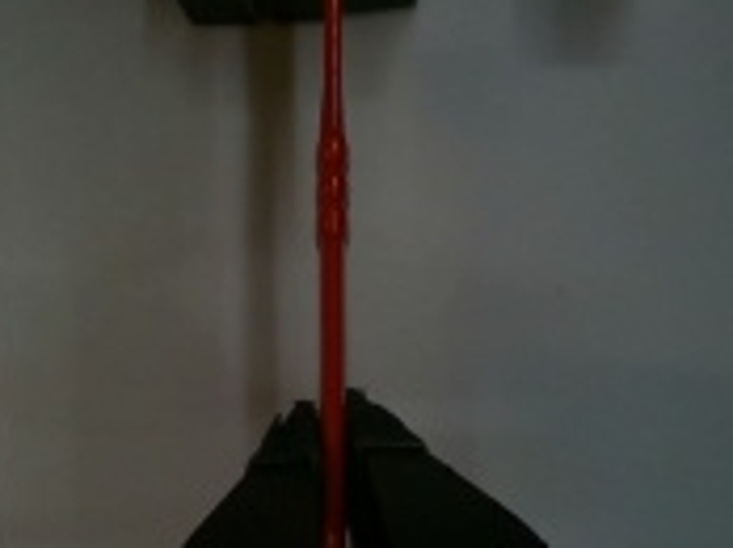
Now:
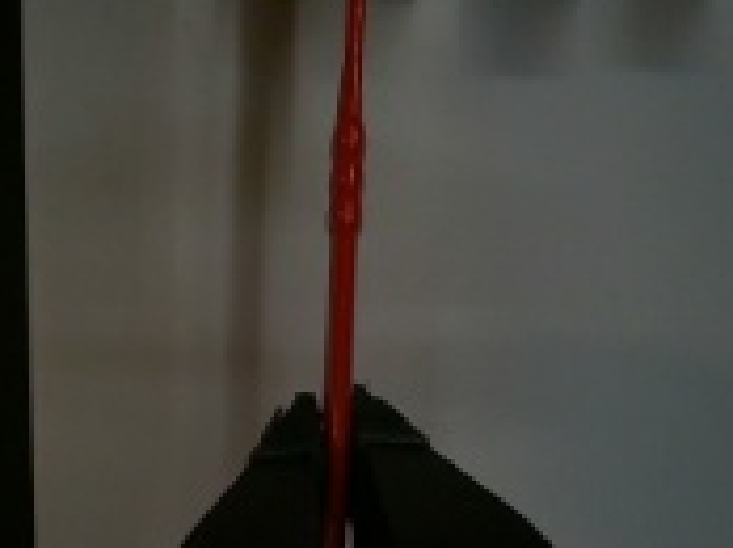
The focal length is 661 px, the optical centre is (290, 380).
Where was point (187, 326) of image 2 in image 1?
[139, 370]
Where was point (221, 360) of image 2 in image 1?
[174, 400]
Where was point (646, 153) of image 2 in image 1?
[583, 147]
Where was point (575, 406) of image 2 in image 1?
[532, 412]
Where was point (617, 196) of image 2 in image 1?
[557, 193]
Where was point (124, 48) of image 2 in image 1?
[69, 109]
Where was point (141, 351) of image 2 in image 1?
[96, 399]
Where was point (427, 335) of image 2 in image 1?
[376, 354]
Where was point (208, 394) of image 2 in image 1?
[163, 435]
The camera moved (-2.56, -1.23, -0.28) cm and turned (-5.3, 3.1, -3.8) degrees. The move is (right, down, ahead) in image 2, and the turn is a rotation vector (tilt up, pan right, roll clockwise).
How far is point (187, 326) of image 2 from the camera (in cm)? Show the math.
In image 1: (139, 370)
Lens distortion: small, but non-square pixels can throw off triangulation
Depth ~ 20.8 cm
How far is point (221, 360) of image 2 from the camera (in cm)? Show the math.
In image 1: (174, 400)
Lens distortion: small
With the camera's turn undone = (174, 400) rotated by (5.3, -3.1, 3.8) degrees = (137, 330)
Disparity in x = 137 - 221 = -84 px
Pixels from centre = 137 - 290 = -153 px
Depth = (focal length * move right - pixels from centre * move ahead) / disparity = (661 * (-2.56) - (-153) * (-0.28)) / (-84) = (-1692.16 - 42.84) / (-84) = -1735 / (-84) = 20.7 cm
